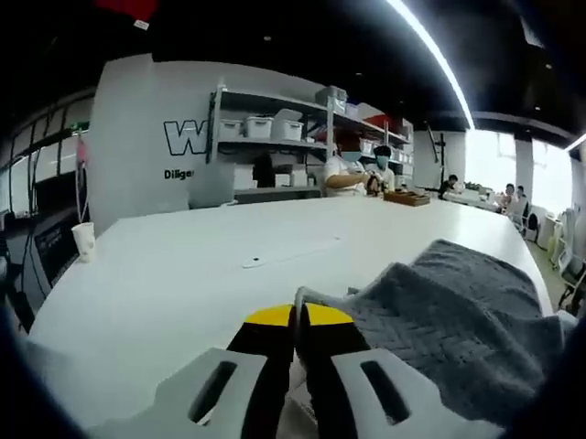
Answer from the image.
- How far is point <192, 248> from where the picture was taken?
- Maybe 40 cm.
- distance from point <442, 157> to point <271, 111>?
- Estimated: 230 cm.
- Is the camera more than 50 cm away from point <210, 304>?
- no
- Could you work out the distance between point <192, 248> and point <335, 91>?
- roughly 289 cm
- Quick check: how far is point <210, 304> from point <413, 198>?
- I'd say 126 cm.
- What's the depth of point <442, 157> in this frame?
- The depth is 165 cm.
